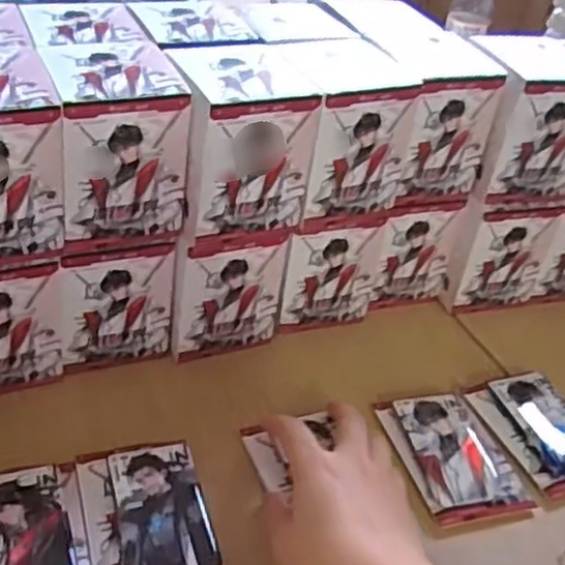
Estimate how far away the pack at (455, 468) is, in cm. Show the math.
Edges: (374, 405), (537, 507)
Actual size ~ 13.2 cm
Size in the image = sqrt((537 - 374)**2 + (507 - 405)**2) = 192 px
Focal length ~ 740 px
Depth = focal length * actual size / size in the image = 740 * 13.2 / 192 = 50.9 cm
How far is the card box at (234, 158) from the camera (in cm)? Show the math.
Edges: (238, 44), (238, 238)
Actual size ~ 13.6 cm
Size in the image = 238 - 44 = 194 px
Depth = focal length * actual size / size in the image = 740 * 13.6 / 194 = 51.9 cm
